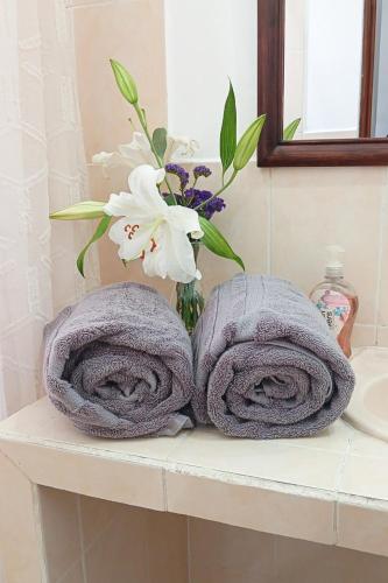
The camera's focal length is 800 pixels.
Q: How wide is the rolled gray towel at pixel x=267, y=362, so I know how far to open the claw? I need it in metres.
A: About 0.199 m
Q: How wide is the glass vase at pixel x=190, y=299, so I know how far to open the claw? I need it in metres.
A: About 0.043 m
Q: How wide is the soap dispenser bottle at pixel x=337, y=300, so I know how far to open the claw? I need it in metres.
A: About 0.066 m
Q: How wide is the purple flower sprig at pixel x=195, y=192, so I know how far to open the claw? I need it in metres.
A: About 0.068 m
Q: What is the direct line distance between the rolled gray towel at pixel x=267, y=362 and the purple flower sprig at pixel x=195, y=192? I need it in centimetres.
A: About 34.8 cm
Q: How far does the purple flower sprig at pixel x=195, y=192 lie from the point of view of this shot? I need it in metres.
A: About 1.226 m
